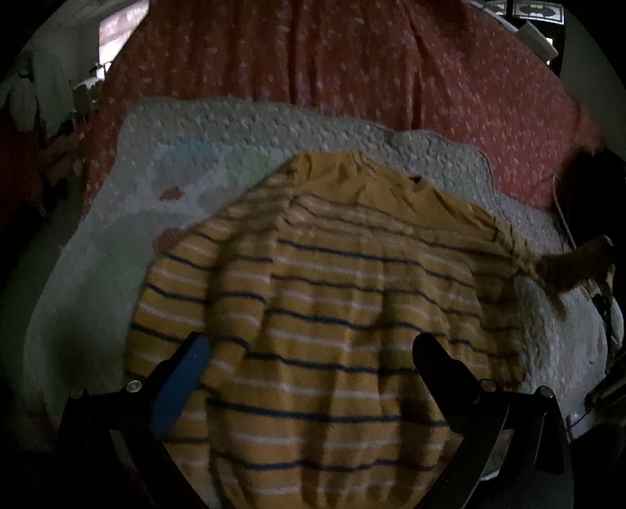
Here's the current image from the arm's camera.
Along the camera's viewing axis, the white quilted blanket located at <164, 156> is 33cm out.
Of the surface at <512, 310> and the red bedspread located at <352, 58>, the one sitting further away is the red bedspread located at <352, 58>.
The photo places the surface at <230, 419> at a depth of 12cm.
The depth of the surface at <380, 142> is 39cm.
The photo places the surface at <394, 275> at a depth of 21cm.
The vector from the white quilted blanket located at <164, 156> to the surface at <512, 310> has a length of 58cm.
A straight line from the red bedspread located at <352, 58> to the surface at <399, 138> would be 17cm long.
